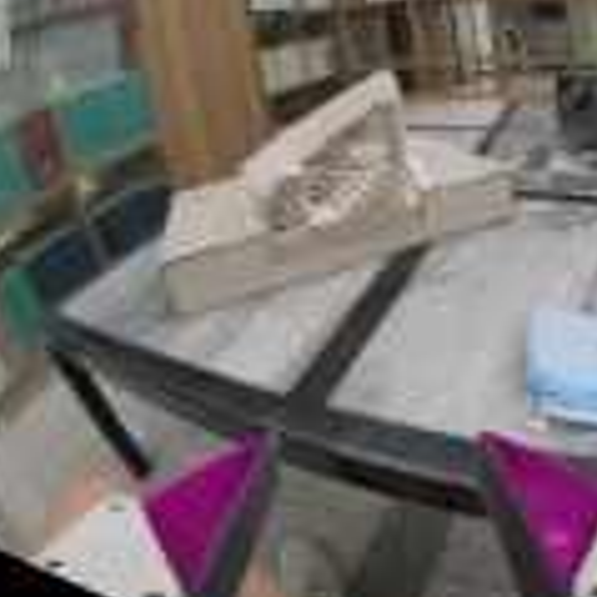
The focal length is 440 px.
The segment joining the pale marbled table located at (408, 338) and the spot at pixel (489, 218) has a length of 308 millimeters.
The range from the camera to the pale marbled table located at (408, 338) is 466 millimeters.
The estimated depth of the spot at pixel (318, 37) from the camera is 2703 millimeters.
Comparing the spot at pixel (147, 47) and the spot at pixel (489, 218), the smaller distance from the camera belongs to the spot at pixel (489, 218).
